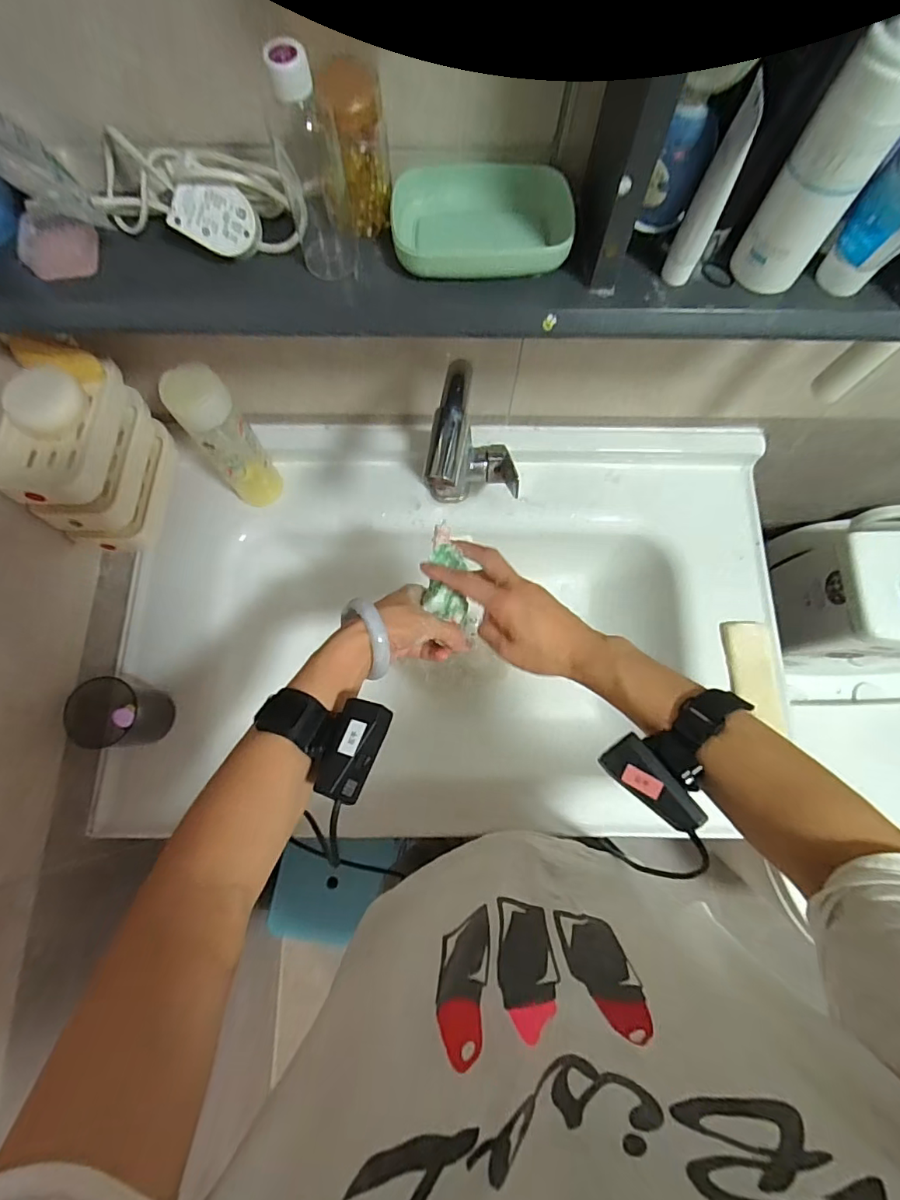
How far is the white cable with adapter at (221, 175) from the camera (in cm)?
36.4
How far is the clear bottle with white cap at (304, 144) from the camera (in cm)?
32.8
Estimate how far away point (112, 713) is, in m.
0.529
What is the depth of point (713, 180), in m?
0.312
